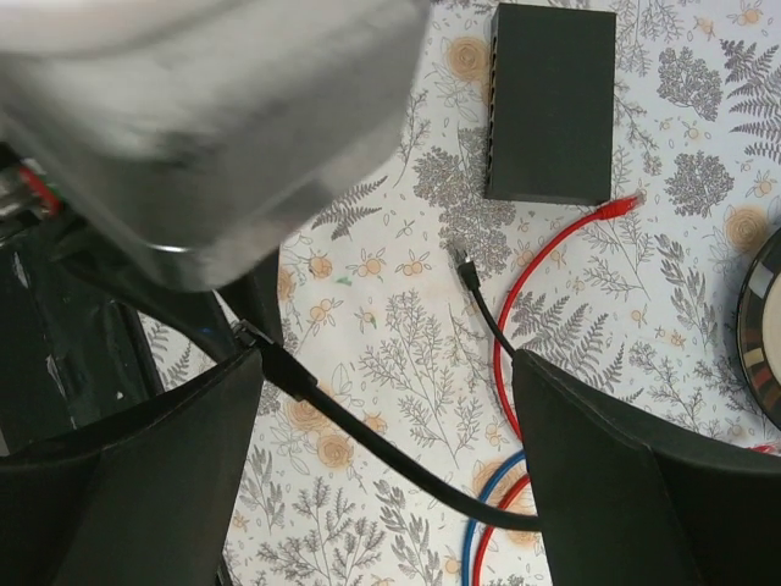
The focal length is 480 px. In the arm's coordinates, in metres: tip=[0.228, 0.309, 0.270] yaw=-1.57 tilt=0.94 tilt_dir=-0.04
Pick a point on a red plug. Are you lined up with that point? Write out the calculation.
Red plug: pixel (622, 206)
Going straight down, the gripper lands at: (375, 342)
Error right in the picture ≈ 0.209 m
Error up in the picture ≈ 0.114 m
Picture right, in the arm's axes = (cos(yaw), sin(yaw)) = (cos(-1.57), sin(-1.57)) = (0.001, -1.000)
Picture up, in the arm's axes = (-sin(yaw), cos(yaw)) = (1.000, 0.001)
Move = error right × picture right + error up × picture up = 0.209 × (0.001, -1.000) + 0.114 × (1.000, 0.001) = (0.114, -0.209) m
New position = tip + move = (0.228, 0.309) + (0.114, -0.209) = (0.342, 0.100) m
Length of the move = √(0.114² + (-0.209)²) = 0.238 m
Lined up (within 0.02 m)? 0.238 ≥ 0.02, so no
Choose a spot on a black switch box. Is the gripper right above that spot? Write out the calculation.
Black switch box: pixel (552, 54)
Going straight down, the gripper lands at: (375, 342)
Error right in the picture ≈ 0.143 m
Error up in the picture ≈ 0.236 m
Picture right, in the arm's axes = (cos(yaw), sin(yaw)) = (cos(-1.57), sin(-1.57)) = (0.001, -1.000)
Picture up, in the arm's axes = (-sin(yaw), cos(yaw)) = (1.000, 0.001)
Move = error right × picture right + error up × picture up = 0.143 × (0.001, -1.000) + 0.236 × (1.000, 0.001) = (0.236, -0.143) m
New position = tip + move = (0.228, 0.309) + (0.236, -0.143) = (0.464, 0.166) m
Length of the move = √(0.236² + (-0.143)²) = 0.276 m
Lined up (within 0.02 m)? 0.276 ≥ 0.02, so no
